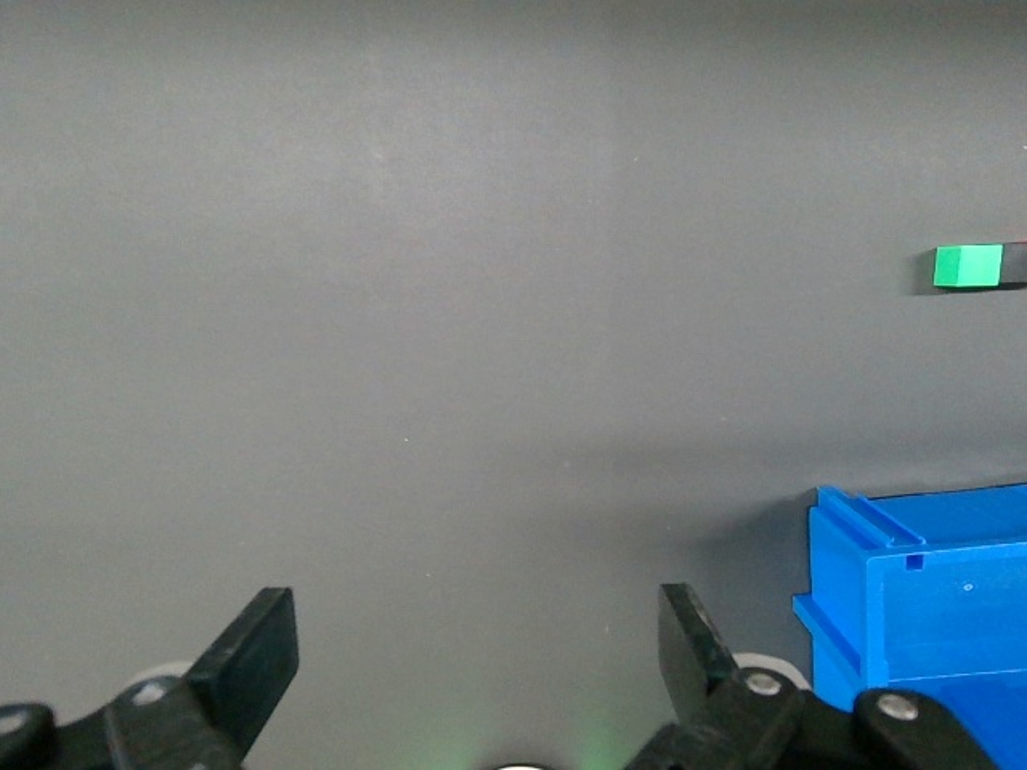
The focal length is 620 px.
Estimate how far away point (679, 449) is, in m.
0.608
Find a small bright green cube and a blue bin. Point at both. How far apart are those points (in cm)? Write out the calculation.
Small bright green cube: pixel (960, 265), depth ~ 52.6 cm
Blue bin: pixel (915, 605), depth ~ 62.7 cm
Offset across the image ~ 32.6 cm
Depth offset = 62.7 - 52.6 = 10.1 cm
Total distance = sqrt(offset across the image**2 + depth offset**2) = sqrt(32.6**2 + 10.1**2) = 34.1 cm
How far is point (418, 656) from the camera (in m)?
0.659
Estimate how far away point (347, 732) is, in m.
0.680
